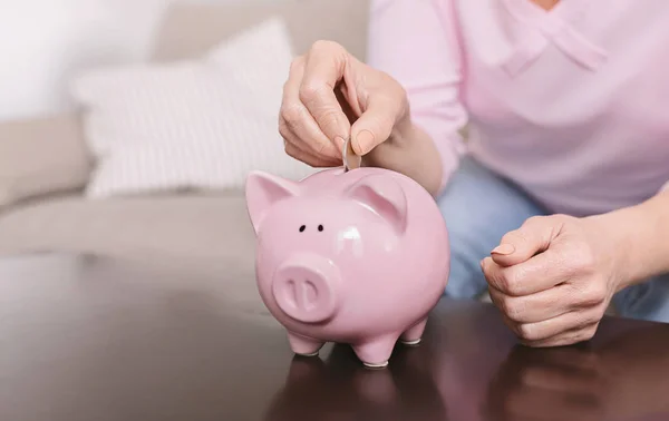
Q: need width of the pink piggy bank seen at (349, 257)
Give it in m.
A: ~0.165 m.
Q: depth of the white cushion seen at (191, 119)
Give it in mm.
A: ~2143 mm.
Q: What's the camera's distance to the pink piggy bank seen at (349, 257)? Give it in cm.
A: ~90.5 cm.
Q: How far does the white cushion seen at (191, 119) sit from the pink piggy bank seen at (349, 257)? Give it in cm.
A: ~128.7 cm.
